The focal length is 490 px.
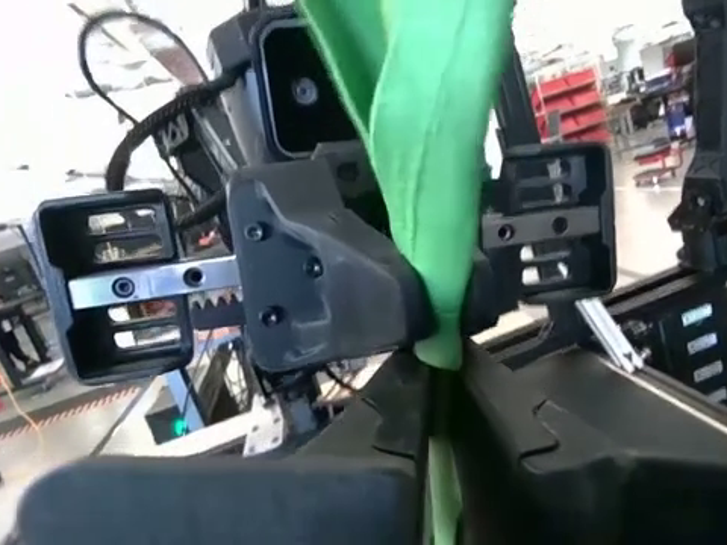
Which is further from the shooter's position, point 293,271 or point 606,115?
point 606,115

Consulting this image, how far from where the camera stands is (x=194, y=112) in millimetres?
219

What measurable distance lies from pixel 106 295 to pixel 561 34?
481.6 centimetres

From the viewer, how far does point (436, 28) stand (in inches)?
2.80

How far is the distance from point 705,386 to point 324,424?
53.3cm

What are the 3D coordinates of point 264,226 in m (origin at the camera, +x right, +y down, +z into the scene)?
(-0.025, -0.012, 0.125)

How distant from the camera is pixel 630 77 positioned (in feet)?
13.97

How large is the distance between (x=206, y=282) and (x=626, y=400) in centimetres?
48.2

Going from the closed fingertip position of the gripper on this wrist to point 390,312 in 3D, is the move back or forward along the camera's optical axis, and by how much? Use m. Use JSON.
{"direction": "back", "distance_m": 0.023}

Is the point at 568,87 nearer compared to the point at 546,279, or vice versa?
the point at 546,279

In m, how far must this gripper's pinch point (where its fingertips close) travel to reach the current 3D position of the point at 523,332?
0.61

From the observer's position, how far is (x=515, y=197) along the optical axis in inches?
6.28

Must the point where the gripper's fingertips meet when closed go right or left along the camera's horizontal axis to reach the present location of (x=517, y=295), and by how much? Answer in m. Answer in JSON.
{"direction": "right", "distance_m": 0.036}

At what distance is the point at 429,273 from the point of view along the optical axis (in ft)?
0.28

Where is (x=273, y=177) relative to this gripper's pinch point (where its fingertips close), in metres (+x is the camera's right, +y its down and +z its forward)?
(-0.040, -0.044, 0.018)

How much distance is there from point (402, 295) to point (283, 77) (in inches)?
4.23

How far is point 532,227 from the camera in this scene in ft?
0.52

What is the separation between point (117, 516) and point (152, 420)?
2.29m

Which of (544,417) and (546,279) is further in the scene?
(546,279)

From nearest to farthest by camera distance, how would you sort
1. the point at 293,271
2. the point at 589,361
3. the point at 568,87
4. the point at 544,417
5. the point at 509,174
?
1. the point at 544,417
2. the point at 293,271
3. the point at 509,174
4. the point at 589,361
5. the point at 568,87

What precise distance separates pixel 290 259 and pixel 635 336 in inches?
25.90

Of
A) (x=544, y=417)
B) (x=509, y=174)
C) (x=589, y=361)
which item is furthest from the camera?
(x=589, y=361)

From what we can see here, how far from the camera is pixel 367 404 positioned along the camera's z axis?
0.234 feet

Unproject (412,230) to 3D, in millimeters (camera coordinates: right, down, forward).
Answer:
(8, -7, 83)

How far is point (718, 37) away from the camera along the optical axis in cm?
52.3

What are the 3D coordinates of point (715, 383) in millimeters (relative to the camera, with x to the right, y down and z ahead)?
(500, 158, 658)

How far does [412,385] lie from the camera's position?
0.08 metres
